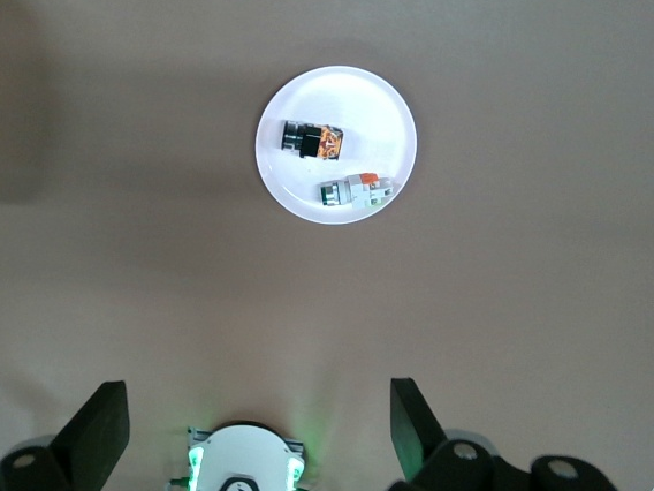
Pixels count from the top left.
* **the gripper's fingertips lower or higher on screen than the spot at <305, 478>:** higher
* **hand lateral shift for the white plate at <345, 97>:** right by 3 in
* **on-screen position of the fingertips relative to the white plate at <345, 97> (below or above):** below
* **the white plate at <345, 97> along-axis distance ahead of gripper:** 14 in
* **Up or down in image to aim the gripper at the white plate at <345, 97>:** up
